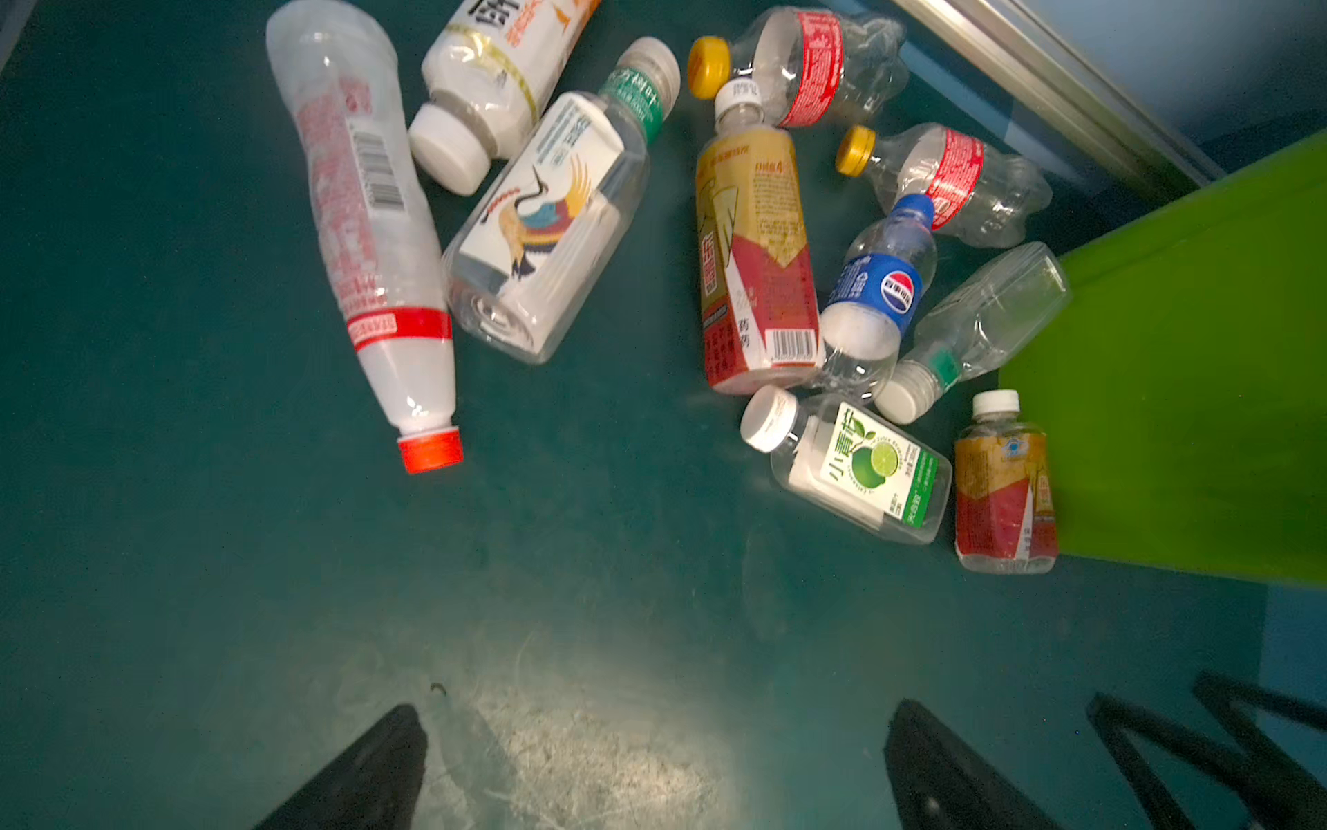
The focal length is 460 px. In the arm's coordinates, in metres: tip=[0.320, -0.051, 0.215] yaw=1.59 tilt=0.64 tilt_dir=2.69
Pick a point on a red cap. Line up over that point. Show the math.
Red cap: at (432, 452)
Going straight down, the gripper lands at: (546, 563)
Error right in the picture ≈ -0.063 m
Error up in the picture ≈ 0.061 m
Picture right, in the arm's axes = (cos(yaw), sin(yaw)) = (cos(1.59), sin(1.59)) = (-0.019, 1.000)
Picture up, in the arm's axes = (-sin(yaw), cos(yaw)) = (-1.000, -0.019)
Move = error right × picture right + error up × picture up = -0.063 × (-0.019, 1.000) + 0.061 × (-1.000, -0.019) = (-0.060, -0.064) m
Target = tip + move = (0.320, -0.051) + (-0.060, -0.064) = (0.260, -0.115) m
Length of the move = √((-0.060)² + (-0.064)²) = 0.088 m
Already lined up (within 0.02 m)? 0.088 ≥ 0.02, so no
